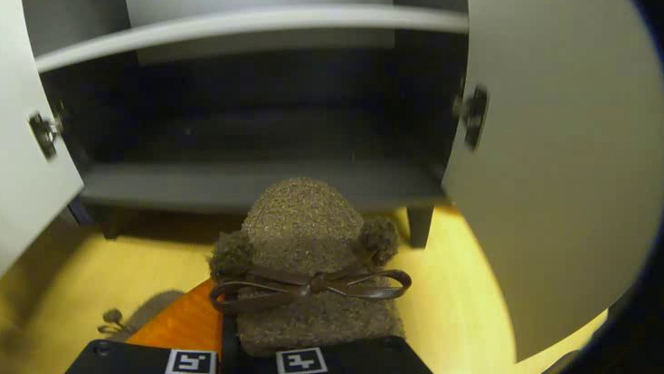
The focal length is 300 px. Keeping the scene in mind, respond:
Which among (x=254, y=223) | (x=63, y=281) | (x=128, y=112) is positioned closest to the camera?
(x=254, y=223)

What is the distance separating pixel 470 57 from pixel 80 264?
1.922ft

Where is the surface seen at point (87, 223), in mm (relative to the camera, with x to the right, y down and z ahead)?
(-422, 93, 377)

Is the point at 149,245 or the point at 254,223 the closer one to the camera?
the point at 254,223

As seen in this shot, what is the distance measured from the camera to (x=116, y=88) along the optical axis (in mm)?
350

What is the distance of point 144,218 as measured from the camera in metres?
0.417

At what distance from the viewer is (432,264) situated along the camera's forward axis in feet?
1.248

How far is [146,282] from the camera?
0.316 m

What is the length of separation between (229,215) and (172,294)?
20.3 centimetres

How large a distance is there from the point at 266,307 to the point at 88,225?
0.480 metres

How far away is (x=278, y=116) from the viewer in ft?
1.576

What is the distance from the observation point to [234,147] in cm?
38.6

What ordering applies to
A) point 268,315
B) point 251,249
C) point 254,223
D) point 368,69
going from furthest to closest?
point 368,69, point 254,223, point 251,249, point 268,315

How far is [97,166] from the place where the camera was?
0.319m

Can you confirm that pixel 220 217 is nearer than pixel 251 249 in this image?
No

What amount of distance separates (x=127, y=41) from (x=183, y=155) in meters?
0.209

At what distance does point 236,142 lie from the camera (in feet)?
1.301

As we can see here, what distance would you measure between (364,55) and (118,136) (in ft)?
1.528

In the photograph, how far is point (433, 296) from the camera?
1.104 ft

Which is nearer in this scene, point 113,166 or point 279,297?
point 279,297

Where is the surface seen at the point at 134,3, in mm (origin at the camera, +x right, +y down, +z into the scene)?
(-335, -383, 332)

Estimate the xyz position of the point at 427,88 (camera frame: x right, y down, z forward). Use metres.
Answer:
(0.139, -0.142, 0.361)

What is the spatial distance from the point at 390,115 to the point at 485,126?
0.276 meters
